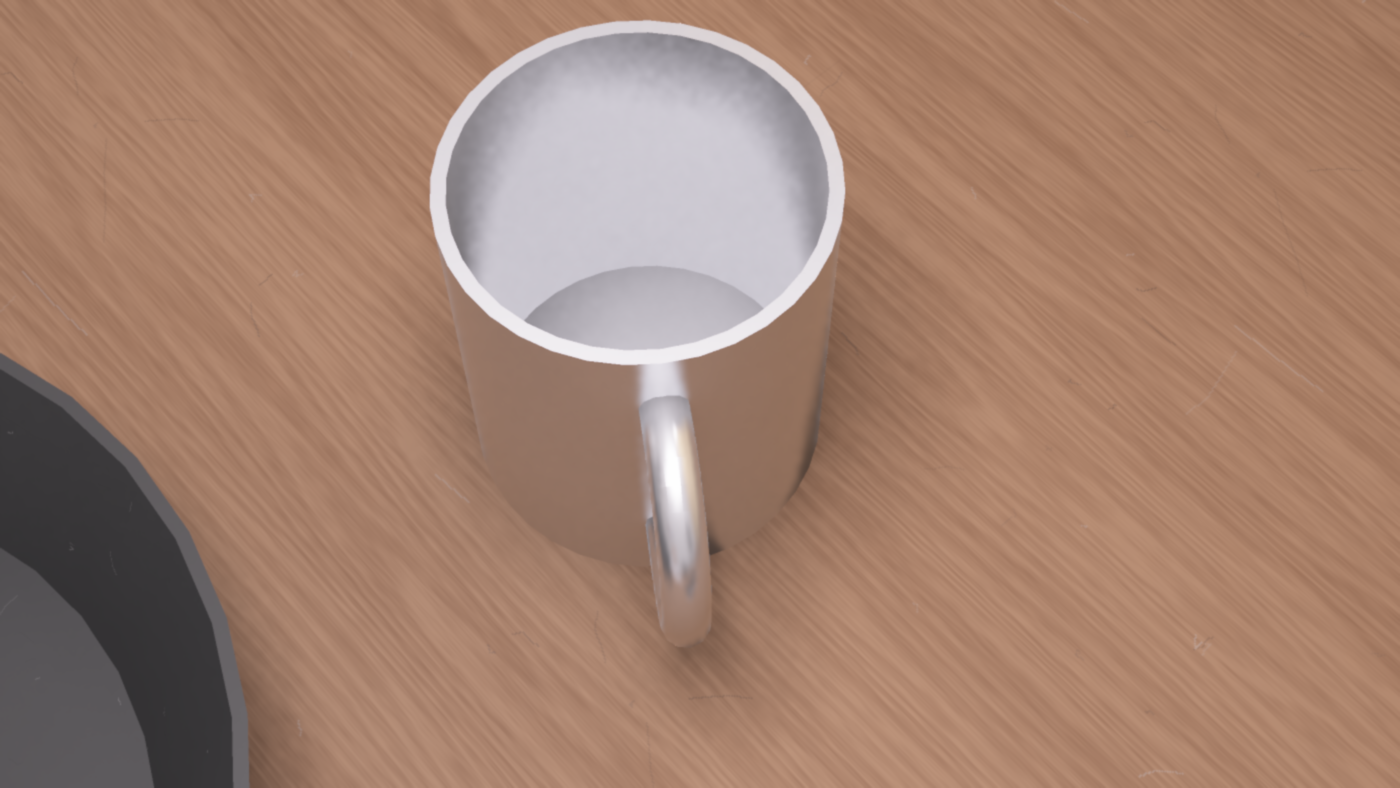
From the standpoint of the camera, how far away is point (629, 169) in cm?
44.3

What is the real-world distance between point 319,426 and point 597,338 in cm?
6.8

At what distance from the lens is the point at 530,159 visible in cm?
42.5

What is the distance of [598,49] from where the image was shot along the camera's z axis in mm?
405

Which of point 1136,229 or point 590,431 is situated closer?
point 590,431

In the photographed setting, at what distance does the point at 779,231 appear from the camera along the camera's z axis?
0.44m

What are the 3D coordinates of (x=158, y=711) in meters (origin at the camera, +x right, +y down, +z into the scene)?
(-0.113, 0.066, 0.414)

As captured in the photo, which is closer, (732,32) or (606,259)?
(606,259)

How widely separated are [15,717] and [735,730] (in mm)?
154

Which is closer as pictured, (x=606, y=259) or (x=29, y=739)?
(x=29, y=739)

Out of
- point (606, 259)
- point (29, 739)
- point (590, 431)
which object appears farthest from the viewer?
point (606, 259)

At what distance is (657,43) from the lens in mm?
404

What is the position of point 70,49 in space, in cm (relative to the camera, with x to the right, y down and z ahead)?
(-16.4, -9.0, 51.6)

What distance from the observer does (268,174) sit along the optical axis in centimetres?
49.7

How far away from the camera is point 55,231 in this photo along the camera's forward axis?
19.25 inches

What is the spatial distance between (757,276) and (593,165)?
0.165ft

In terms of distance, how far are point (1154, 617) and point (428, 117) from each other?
0.22m

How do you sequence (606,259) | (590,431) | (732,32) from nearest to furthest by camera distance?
(590,431) → (606,259) → (732,32)

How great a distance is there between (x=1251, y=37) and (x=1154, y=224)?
0.217 feet

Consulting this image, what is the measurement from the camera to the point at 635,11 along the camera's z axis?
52.2 centimetres

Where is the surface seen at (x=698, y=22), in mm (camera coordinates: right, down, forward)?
(0, -97, 520)

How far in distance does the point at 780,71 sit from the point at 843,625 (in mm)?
124

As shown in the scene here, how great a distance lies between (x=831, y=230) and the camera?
14.91 inches
